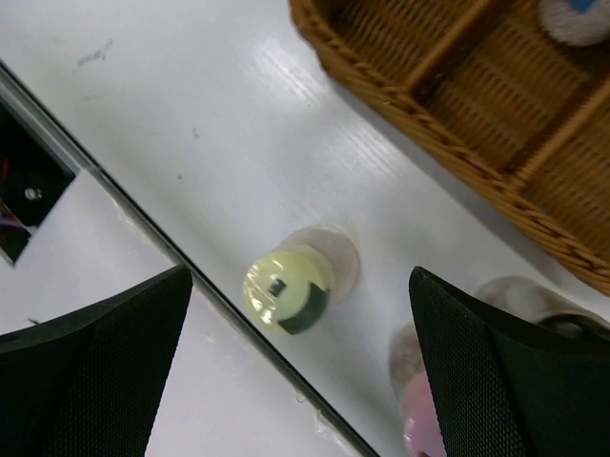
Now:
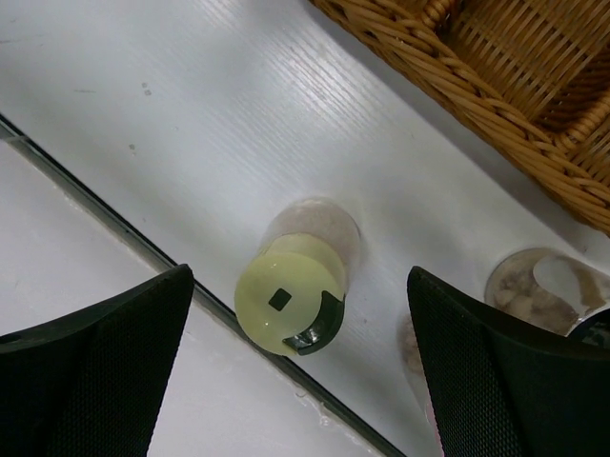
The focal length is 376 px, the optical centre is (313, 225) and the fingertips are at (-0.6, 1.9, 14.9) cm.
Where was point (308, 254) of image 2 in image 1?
[303, 255]
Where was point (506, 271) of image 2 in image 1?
[487, 294]
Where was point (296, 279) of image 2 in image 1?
[291, 271]
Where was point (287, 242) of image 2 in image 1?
[289, 247]
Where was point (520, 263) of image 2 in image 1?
[499, 288]
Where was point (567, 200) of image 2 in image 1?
[523, 229]
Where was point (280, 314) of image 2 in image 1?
[276, 299]
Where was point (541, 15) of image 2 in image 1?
[508, 85]
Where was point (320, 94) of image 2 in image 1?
[334, 145]
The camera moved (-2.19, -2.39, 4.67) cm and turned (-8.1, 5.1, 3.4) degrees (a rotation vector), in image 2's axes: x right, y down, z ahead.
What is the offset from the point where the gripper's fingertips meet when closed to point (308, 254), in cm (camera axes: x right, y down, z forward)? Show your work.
Same point in image 1: (303, 255)
Lens distortion: small
With the camera's turn undone = (303, 255) rotated by (8.1, -5.1, -3.4) degrees = (270, 203)
Shift in y = 203 - 254 = -51 px
Pixels from centre = 203 - 225 = -22 px
Depth = (focal length × move down - pixels from centre × move ahead) / shift = (376 × (-2.39) - (-22) × 4.67) / (-51) = (-898.64 - (-102.74)) / (-51) = -795.9 / (-51) = 15.6 cm
Right of the camera = (x - centre x) × depth / focal length = (308 - 313) × 15.6 / 376 = -0.2 cm
Down from the camera = (y - centre y) × depth / focal length = (254 - 225) × 15.6 / 376 = 1.2 cm
From the fingertips = (right, down, depth) - fingertips = (-0.2, 1.2, 15.6) - (-0.6, 1.9, 14.9) = (0.4, -0.7, 0.7) cm
Would closing now pinch that exact spot? maybe
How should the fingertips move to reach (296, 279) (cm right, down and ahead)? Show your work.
Same point in image 1: (291, 271)
Lens distortion: small
With the camera's turn undone = (291, 271) rotated by (8.1, -5.1, -3.4) degrees = (259, 220)
Shift in y = 220 - 279 = -59 px
Pixels from centre = 220 - 225 = -5 px
Depth = (focal length × move down - pixels from centre × move ahead) / shift = (376 × (-2.39) - (-5) × 4.67) / (-59) = (-898.64 - (-23.35)) / (-59) = -875.29 / (-59) = 14.8 cm
Right of the camera = (x - centre x) × depth / focal length = (296 - 313) × 14.8 / 376 = -0.7 cm
Down from the camera = (y - centre y) × depth / focal length = (279 - 225) × 14.8 / 376 = 2.1 cm
From the fingertips = (right, down, depth) - fingertips = (-0.7, 2.1, 14.8) - (-0.6, 1.9, 14.9) = (-0.1, 0.2, -0.1) cm
Would closing now pinch that exact spot? yes
